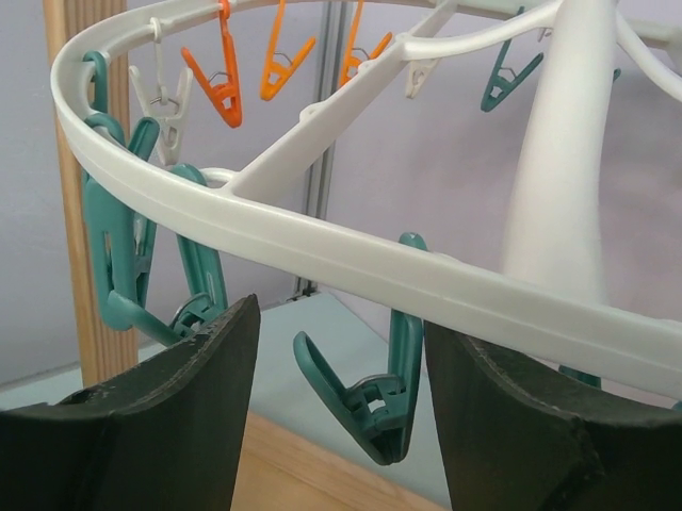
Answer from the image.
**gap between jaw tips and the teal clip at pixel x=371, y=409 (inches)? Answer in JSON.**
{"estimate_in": 1.3}

